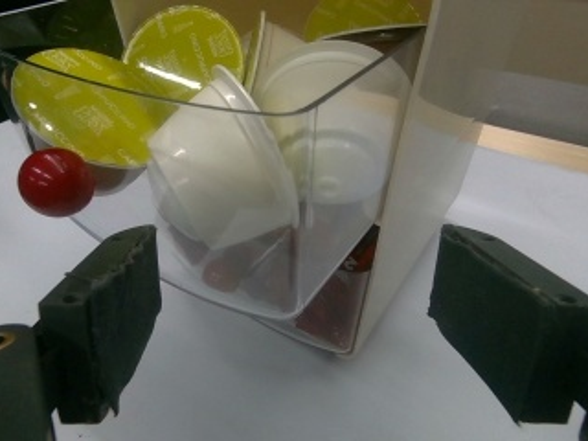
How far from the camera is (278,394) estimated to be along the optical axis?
0.196 meters

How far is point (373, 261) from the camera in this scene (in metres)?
0.148

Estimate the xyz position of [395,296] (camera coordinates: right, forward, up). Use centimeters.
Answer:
(6.0, 24.4, -4.6)

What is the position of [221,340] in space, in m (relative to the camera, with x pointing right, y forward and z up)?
(-0.040, 0.217, -0.066)

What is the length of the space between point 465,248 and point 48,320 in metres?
0.081

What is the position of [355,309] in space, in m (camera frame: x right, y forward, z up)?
(0.025, 0.166, -0.036)

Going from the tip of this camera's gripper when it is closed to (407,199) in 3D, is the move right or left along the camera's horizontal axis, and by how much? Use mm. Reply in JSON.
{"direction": "right", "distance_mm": 42}

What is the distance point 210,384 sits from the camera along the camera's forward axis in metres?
0.197

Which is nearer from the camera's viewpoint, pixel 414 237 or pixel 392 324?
pixel 414 237

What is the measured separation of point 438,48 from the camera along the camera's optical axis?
107 millimetres

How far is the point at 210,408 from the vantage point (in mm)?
189

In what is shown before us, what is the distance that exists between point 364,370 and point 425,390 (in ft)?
0.097

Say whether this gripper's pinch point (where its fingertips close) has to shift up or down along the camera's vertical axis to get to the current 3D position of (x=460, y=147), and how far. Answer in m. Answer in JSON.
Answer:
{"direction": "up", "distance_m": 0.043}

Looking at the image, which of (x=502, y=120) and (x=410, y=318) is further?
(x=502, y=120)

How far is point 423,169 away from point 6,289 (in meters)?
0.255

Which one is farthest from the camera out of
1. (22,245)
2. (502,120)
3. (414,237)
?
(502,120)

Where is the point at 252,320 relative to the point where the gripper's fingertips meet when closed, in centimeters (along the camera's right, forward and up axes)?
(-2.3, 11.5, -5.1)

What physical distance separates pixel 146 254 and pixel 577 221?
1.058 ft

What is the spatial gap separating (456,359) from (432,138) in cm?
12.7

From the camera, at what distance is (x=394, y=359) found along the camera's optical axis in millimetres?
213

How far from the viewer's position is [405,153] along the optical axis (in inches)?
4.80

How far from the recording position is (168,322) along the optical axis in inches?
8.82

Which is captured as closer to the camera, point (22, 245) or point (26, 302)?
point (26, 302)

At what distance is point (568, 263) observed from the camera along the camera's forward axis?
10.64 inches

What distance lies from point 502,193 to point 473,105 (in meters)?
0.160

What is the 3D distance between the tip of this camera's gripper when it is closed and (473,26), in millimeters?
90

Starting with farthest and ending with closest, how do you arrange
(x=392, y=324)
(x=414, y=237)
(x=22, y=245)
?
1. (x=22, y=245)
2. (x=392, y=324)
3. (x=414, y=237)
